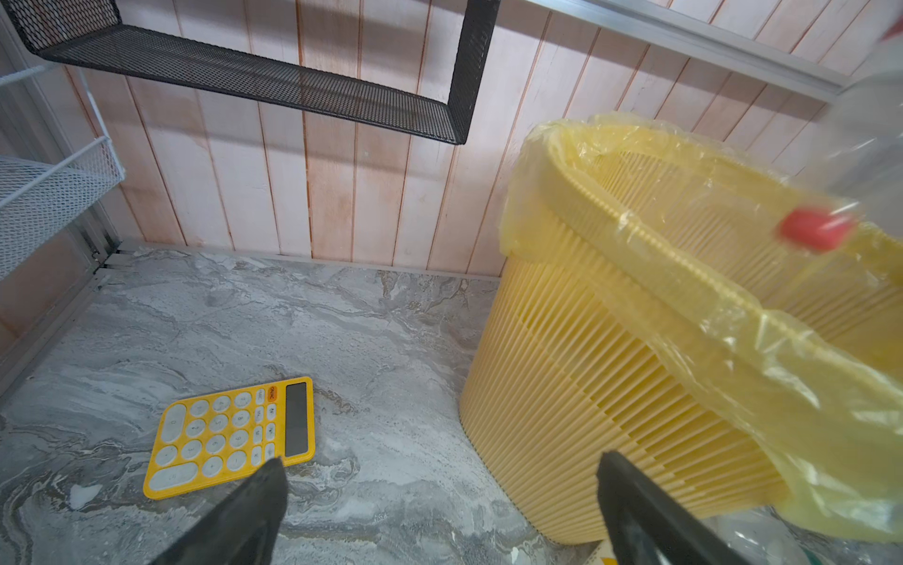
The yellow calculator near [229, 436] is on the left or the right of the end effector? left
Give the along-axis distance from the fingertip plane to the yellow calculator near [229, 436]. approx. 5.9 in
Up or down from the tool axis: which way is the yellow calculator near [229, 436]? down
